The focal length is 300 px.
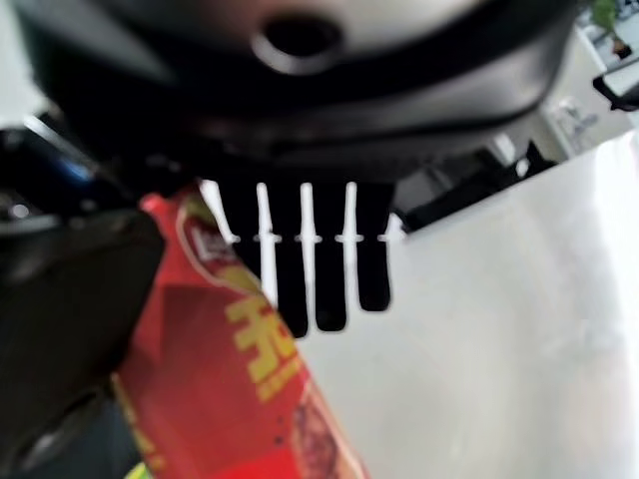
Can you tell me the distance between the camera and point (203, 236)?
0.301ft

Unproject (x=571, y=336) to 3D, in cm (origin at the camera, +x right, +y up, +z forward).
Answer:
(18.5, -6.4, 22.0)

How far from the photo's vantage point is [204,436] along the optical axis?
0.268 feet

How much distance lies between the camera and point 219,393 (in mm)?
87

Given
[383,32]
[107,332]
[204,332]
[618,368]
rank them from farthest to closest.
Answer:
[618,368] > [204,332] > [107,332] > [383,32]

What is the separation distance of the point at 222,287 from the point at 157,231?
0.103 ft

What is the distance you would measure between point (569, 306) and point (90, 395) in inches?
12.21

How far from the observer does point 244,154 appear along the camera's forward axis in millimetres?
61

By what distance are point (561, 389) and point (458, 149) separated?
0.217 metres

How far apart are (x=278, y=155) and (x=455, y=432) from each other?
0.824ft

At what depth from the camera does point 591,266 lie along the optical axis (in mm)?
261

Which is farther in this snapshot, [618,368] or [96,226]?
[618,368]

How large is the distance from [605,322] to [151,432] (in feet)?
0.908

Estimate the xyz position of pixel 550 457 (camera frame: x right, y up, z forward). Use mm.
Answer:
(130, -116, 166)

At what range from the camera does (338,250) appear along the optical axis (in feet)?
0.393

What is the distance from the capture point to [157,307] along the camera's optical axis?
0.279ft

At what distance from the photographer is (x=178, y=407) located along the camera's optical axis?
0.269 ft

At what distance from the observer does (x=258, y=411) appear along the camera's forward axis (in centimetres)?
9.8

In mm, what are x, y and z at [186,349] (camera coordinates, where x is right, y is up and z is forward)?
(-38, -28, 86)

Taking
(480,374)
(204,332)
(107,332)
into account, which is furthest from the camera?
(480,374)

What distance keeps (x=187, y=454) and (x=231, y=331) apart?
0.033 m

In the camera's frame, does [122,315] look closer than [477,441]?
Yes
